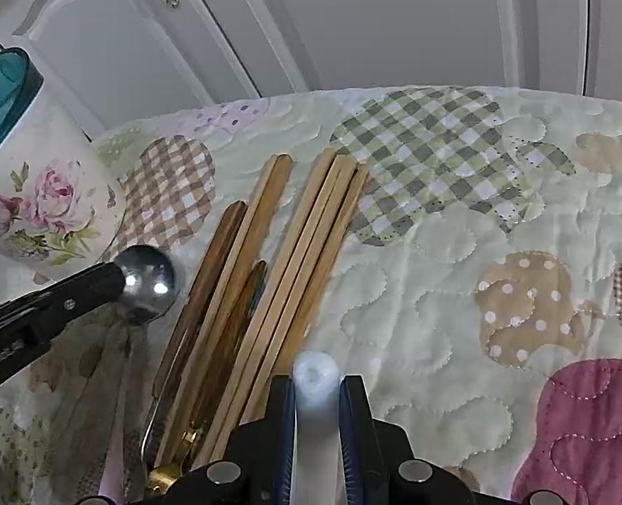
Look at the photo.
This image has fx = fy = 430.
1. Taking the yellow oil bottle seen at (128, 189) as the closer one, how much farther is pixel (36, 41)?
No yellow oil bottle in view
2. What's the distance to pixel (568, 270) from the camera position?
15.4 centimetres
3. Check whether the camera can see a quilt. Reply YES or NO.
YES
